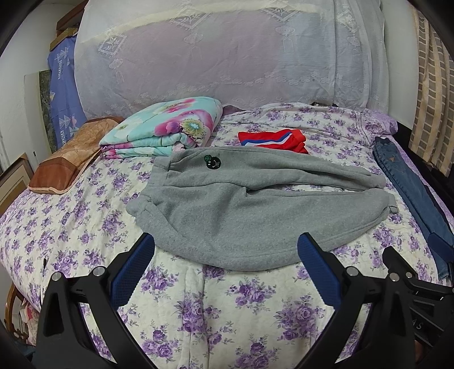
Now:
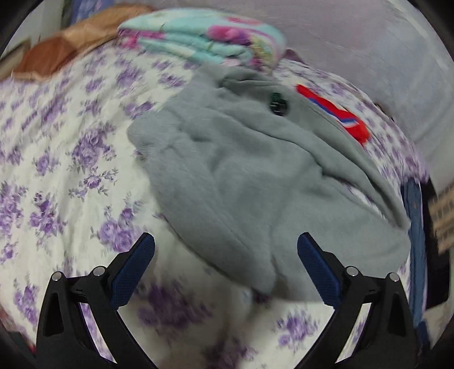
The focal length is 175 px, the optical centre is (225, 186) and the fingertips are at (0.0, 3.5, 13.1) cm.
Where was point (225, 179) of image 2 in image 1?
[174, 216]
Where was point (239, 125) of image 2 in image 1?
[178, 188]
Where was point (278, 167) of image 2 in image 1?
[205, 200]
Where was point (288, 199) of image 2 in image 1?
[219, 216]
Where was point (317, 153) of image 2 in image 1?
[237, 180]
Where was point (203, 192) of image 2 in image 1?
[163, 226]
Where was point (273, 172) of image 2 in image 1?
[201, 204]
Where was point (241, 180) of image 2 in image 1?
[183, 214]
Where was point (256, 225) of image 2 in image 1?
[200, 234]
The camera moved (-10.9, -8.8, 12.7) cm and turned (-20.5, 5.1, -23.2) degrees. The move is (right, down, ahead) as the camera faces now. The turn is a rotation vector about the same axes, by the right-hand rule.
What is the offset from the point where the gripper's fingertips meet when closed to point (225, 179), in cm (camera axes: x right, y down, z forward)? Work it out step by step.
In image 1: (174, 216)
Lens distortion: small
Corrected for the turn = (174, 216) rotated by (20.5, -5.1, 23.2) degrees = (160, 127)
Parallax in x = 160 - 225 = -65 px
Pixels from centre = 160 - 225 = -65 px
Depth = (focal length × move right - pixels from centre × move ahead) / parallax = (175 × (-10.9) - (-65) × 12.7) / (-65) = (-1907.5 - (-825.5)) / (-65) = -1082 / (-65) = 16.6 cm
Right of the camera = (x - centre x) × depth / focal length = (225 - 225) × 16.6 / 175 = 0.0 cm
Down from the camera = (y - centre y) × depth / focal length = (179 - 186) × 16.6 / 175 = -0.7 cm
From the fingertips = (right, down, depth) - fingertips = (0.0, -0.7, 16.6) - (0.0, 3.5, 13.1) = (0.0, -4.2, 3.5) cm
Would closing now pinch that exact spot? no
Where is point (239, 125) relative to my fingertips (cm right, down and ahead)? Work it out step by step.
In image 1: (178, 188)
Lens distortion: small
Corrected for the turn = (178, 188) rotated by (20.5, -5.1, 23.2) degrees = (173, 99)
Parallax in x = 173 - 239 = -66 px
Pixels from centre = 173 - 225 = -52 px
Depth = (focal length × move right - pixels from centre × move ahead) / parallax = (175 × (-10.9) - (-52) × 12.7) / (-66) = (-1907.5 - (-660.4)) / (-66) = -1247.1 / (-66) = 18.9 cm
Right of the camera ≈ 1.5 cm
Down from the camera ≈ -6.9 cm
From the fingertips = (right, down, depth) - fingertips = (1.5, -6.9, 18.9) - (0.0, 3.5, 13.1) = (1.5, -10.4, 5.8) cm
Would closing now pinch that exact spot? no
